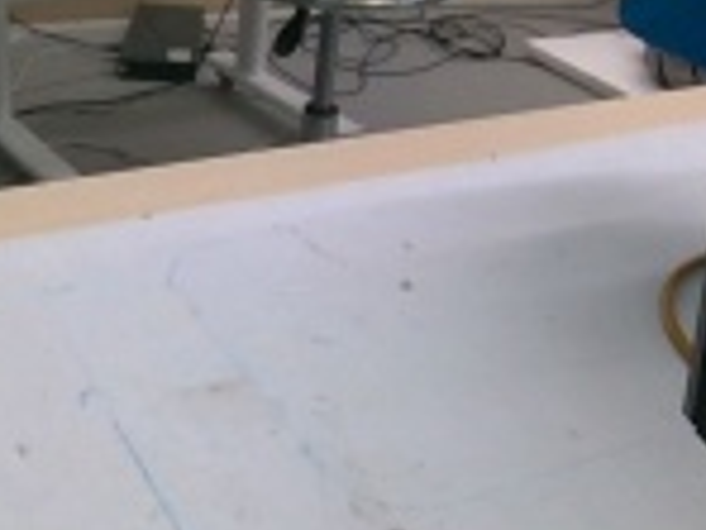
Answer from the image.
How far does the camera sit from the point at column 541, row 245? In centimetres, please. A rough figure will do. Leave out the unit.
49
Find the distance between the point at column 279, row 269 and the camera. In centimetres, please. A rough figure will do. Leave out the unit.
45
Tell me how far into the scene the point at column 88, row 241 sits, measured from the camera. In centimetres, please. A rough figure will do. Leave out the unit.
45
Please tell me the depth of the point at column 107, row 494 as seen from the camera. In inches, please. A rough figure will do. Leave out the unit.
13
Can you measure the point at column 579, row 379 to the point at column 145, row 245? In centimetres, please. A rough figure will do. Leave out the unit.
19
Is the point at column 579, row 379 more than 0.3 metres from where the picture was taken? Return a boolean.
True
